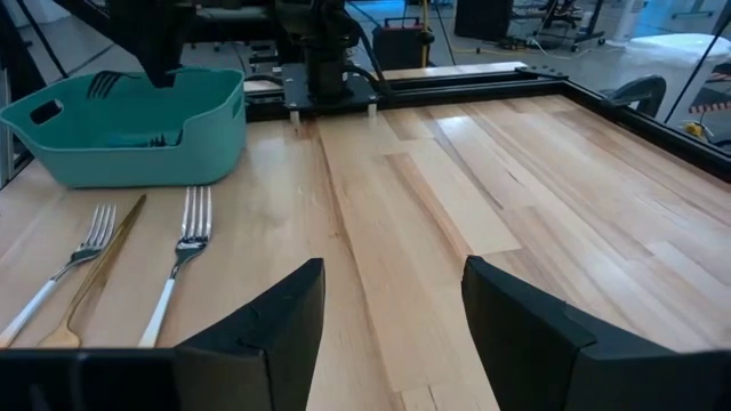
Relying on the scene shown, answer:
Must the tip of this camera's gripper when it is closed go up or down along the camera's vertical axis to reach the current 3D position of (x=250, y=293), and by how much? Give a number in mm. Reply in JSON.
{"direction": "down", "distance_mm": 42}

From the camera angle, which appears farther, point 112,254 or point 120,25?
point 120,25

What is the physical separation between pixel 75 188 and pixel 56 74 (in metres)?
0.204

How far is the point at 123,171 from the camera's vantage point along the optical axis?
34.9cm

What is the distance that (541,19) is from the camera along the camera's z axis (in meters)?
4.157

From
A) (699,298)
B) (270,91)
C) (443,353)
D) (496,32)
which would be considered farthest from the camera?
(496,32)

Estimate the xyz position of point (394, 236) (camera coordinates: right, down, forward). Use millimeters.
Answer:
(26, 24, 311)

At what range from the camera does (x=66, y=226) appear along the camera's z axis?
32.5 centimetres

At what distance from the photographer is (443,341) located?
0.230 m

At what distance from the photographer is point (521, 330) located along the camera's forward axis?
7.5 centimetres

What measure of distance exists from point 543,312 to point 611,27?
5.152 m

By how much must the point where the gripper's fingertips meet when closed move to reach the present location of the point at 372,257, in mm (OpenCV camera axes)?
(-3, 20, 182)

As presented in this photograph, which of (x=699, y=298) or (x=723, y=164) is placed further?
(x=723, y=164)

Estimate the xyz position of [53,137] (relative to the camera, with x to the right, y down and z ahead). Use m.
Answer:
(-0.319, -0.072, 0.378)

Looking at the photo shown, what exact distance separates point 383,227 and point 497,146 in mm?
207

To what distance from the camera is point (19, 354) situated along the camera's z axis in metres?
0.034

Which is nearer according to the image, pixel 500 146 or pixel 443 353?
pixel 443 353

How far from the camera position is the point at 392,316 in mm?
245

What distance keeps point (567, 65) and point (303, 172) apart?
3.788 meters

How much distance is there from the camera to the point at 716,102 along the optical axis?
8.758 feet

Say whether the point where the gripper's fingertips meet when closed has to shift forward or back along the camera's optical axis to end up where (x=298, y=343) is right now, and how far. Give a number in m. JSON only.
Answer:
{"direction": "back", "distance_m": 0.034}

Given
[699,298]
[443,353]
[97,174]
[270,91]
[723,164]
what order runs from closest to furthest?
[443,353]
[699,298]
[97,174]
[723,164]
[270,91]

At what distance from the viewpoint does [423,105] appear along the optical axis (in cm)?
54.5

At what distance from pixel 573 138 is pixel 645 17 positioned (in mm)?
4966

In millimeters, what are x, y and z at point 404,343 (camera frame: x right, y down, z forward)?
(26, 84, 229)

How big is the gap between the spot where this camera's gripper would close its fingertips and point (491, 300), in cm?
3.0

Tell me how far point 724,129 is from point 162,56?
314.1 cm
